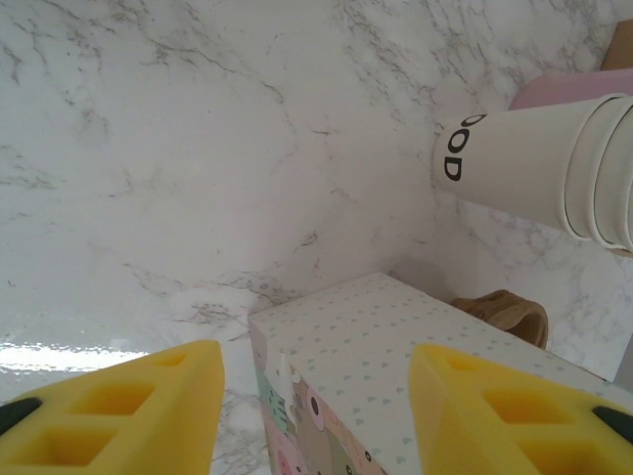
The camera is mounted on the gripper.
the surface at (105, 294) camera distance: 21.3 centimeters
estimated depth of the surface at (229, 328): 25.7 centimeters
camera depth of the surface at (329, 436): 18.0 centimeters
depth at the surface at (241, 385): 27.2 centimeters
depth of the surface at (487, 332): 21.3 centimeters
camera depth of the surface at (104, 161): 19.9 centimeters
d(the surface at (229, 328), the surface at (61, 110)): 15.2 centimeters
